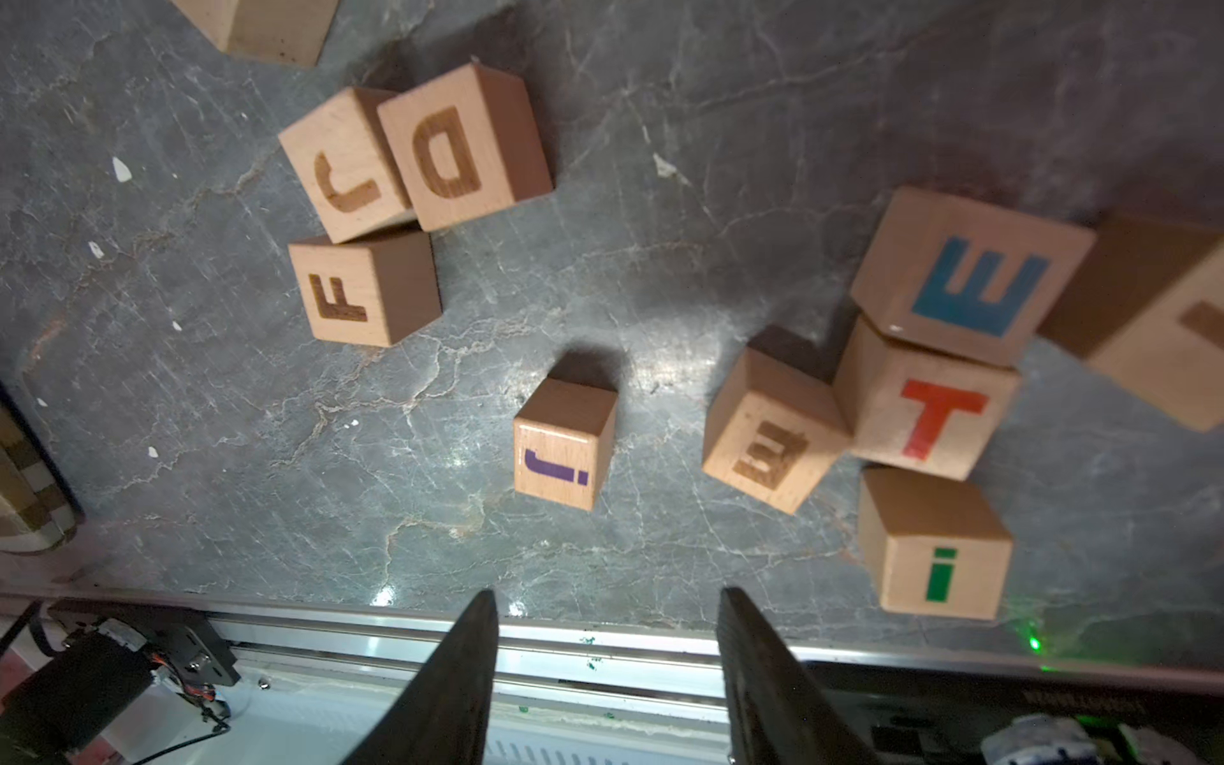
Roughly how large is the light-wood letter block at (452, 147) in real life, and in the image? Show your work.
Real size ~ 3.9 cm
Edge pixels: (399, 167), (533, 119)
Apparent size = sqrt((533 - 399)**2 + (167 - 119)**2) = 142 px
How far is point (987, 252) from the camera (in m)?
0.09
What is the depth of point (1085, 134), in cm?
10.1
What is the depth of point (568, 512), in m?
0.19
